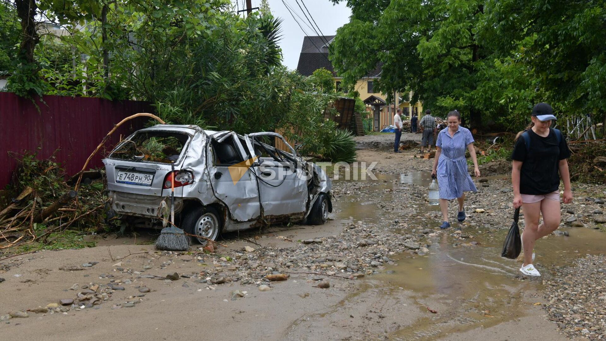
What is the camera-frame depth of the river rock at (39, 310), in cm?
462.5
